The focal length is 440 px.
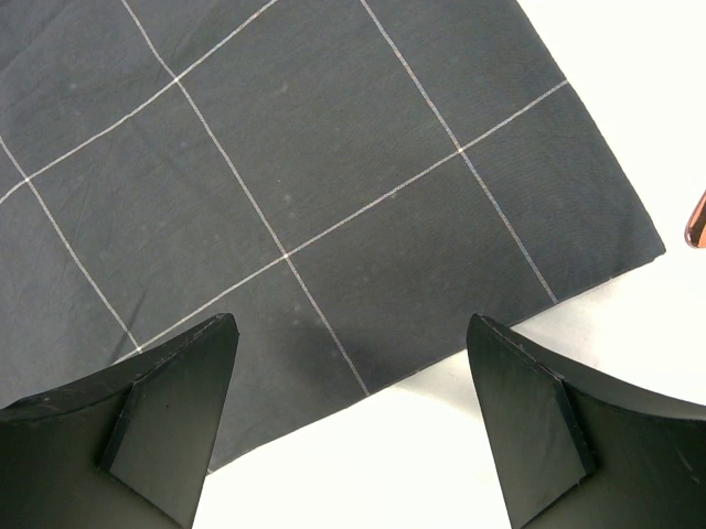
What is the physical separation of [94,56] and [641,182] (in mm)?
251

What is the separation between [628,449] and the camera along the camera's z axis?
6.0 cm

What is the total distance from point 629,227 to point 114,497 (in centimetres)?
19.1

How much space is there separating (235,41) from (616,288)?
7.70 inches

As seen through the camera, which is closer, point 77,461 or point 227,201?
point 77,461

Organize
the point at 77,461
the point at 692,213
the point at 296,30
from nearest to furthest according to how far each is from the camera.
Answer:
the point at 77,461
the point at 692,213
the point at 296,30

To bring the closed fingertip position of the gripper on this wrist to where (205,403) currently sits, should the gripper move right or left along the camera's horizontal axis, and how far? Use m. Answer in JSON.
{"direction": "left", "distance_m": 0.040}

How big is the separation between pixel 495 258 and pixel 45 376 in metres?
0.231

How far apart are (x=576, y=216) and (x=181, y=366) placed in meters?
0.158

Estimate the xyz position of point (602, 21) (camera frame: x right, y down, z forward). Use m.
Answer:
(0.100, -0.096, 0.170)

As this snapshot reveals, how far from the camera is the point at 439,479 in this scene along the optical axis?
194 mm

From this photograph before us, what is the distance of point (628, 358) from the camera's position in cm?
17.7

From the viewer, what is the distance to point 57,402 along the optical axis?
7.2 cm

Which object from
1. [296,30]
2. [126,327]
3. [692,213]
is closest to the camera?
[692,213]

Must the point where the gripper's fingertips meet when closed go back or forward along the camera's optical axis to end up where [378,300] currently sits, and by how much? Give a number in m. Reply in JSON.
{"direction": "forward", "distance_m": 0.043}

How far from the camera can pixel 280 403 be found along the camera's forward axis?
204 millimetres

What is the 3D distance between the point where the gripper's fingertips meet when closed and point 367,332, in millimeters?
47

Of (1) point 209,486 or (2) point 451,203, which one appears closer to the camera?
(2) point 451,203

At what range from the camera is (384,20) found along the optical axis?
0.184 m

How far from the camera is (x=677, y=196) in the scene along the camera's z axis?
17.0 centimetres

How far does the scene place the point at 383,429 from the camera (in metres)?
0.196

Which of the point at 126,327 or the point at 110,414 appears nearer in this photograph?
the point at 110,414

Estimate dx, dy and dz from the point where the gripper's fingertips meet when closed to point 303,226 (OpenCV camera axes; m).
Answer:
(-0.020, -0.037, 0.047)

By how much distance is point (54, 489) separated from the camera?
0.062m

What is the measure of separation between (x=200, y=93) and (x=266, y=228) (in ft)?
0.230

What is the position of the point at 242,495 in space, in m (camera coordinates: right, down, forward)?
(-0.053, 0.114, 0.212)

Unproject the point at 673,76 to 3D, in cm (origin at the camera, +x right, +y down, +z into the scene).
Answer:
(12.6, -7.3, 16.7)
